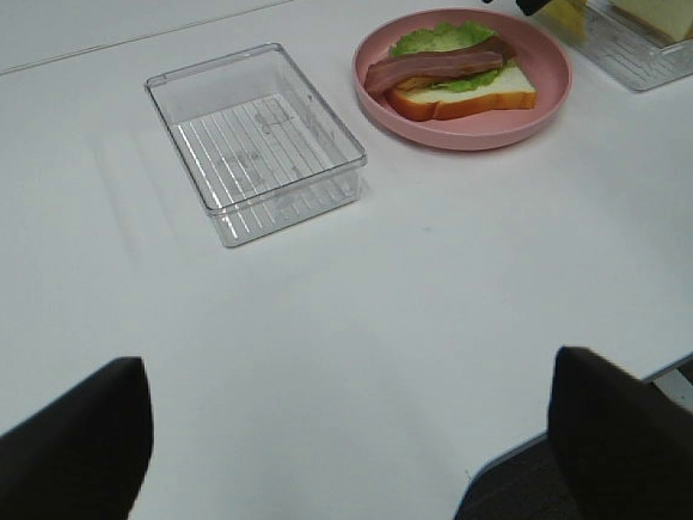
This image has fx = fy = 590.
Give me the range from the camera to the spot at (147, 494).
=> 351 mm
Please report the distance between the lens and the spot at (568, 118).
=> 561 mm
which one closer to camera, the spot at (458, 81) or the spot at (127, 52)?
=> the spot at (458, 81)
